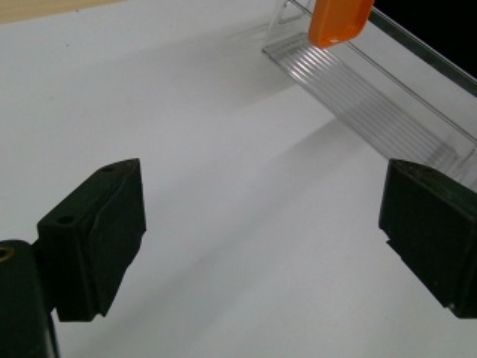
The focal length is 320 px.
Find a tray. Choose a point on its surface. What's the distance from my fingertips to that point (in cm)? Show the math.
Where the fingertips would meet: at (272, 197), depth ~ 11.2 cm
Tray: at (389, 96), depth ~ 40.8 cm
Ahead = object depth - fingertip depth = 40.8 - 11.2 = 29.6 cm
Right of the fingertips ~ 17.8 cm
Down from the fingertips ~ -11.1 cm
Straight-line distance = sqrt(ahead**2 + right**2 + down**2) = sqrt(29.6**2 + 17.8**2 + (-11.1)**2) = 36.3 cm
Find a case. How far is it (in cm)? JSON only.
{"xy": [336, 18], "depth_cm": 25.0}
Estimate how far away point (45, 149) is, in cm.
24.7
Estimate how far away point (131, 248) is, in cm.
8.8
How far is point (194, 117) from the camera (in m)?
0.305
